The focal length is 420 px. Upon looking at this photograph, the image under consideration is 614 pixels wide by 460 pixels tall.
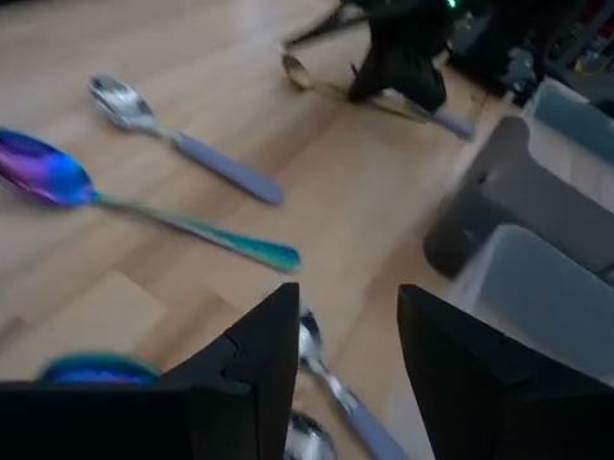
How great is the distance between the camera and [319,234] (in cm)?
31.5

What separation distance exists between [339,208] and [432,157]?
15.0 centimetres

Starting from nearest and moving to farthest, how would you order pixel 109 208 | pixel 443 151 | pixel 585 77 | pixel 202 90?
pixel 109 208 < pixel 202 90 < pixel 443 151 < pixel 585 77

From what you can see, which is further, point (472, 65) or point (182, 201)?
point (472, 65)

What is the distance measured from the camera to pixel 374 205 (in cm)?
35.5

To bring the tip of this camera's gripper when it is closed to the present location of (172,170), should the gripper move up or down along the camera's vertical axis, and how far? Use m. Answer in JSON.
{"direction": "up", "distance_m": 0.064}

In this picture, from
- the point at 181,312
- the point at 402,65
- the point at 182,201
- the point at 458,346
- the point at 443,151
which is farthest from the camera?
the point at 443,151

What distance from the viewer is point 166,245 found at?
0.877ft

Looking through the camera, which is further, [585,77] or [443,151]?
[585,77]

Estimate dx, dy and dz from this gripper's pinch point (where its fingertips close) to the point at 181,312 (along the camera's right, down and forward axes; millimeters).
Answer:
(-86, 28, 134)

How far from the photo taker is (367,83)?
1.350 feet

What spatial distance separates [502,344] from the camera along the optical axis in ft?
0.233

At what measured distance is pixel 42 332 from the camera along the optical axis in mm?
213

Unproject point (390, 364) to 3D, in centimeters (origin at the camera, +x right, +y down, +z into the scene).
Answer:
(5.4, 8.7, 26.6)

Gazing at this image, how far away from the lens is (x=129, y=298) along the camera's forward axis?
239mm

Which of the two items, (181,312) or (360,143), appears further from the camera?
(360,143)

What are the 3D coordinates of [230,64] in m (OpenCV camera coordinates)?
(-0.076, -0.166, 0.416)

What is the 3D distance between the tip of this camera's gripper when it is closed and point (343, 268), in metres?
0.194

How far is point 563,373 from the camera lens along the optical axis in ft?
0.199

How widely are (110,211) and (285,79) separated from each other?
0.787 ft

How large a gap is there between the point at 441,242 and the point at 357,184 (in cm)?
9.2

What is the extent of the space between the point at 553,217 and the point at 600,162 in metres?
0.258

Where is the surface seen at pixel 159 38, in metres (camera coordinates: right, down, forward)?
(-0.143, -0.185, 0.404)

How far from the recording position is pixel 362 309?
28.5 cm

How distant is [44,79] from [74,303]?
0.197 meters

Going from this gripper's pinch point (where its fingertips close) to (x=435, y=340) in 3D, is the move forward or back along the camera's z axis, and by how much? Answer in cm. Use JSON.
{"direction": "back", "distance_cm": 2.9}

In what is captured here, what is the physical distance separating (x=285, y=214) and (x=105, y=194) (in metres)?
0.125
